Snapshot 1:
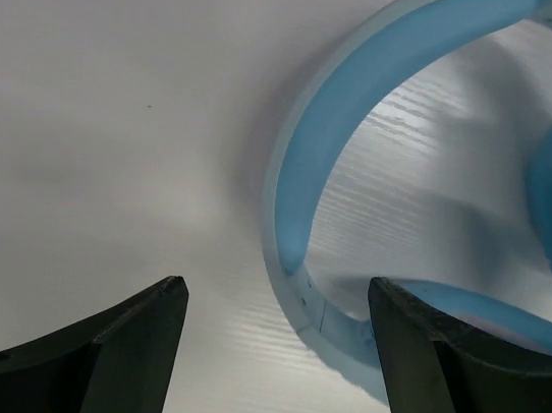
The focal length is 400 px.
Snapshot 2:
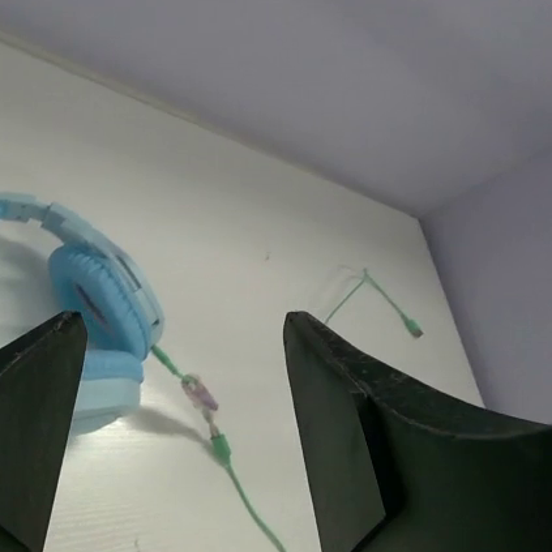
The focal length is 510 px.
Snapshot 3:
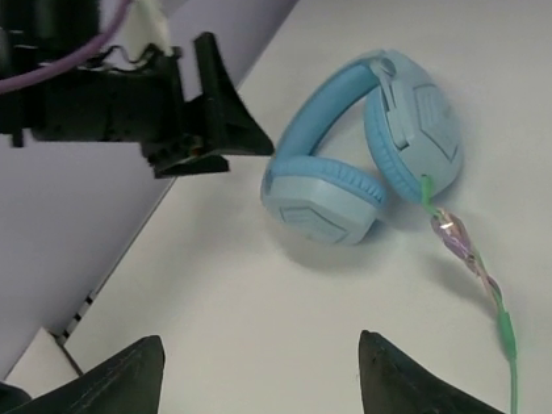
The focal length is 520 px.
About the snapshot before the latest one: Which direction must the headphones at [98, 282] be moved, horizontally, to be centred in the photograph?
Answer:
right
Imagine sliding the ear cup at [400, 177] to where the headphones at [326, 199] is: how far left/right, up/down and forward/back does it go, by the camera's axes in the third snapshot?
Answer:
left: 5.6 cm / down: 1.6 cm / forward: 0.9 cm
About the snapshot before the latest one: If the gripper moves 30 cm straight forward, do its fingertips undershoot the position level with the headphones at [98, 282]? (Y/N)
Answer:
N
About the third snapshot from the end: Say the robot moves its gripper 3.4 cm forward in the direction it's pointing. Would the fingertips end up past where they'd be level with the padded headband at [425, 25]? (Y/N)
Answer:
N
